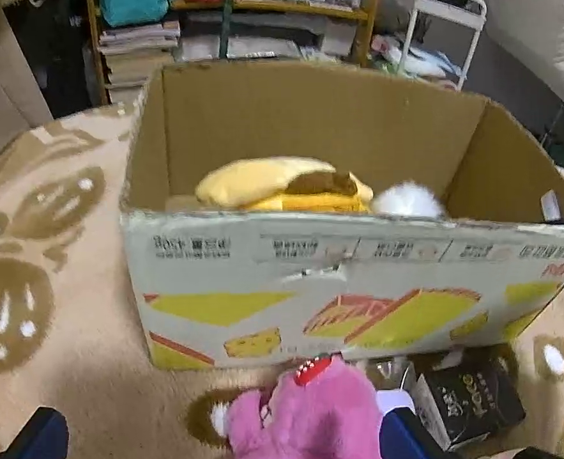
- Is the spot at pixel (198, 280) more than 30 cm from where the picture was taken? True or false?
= False.
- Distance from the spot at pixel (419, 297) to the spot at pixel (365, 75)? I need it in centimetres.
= 14.9
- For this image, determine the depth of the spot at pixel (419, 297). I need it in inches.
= 6.8
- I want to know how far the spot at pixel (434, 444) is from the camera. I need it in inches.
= 3.3
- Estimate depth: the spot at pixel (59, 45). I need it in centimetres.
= 82.6
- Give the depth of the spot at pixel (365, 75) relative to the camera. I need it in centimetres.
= 24.3
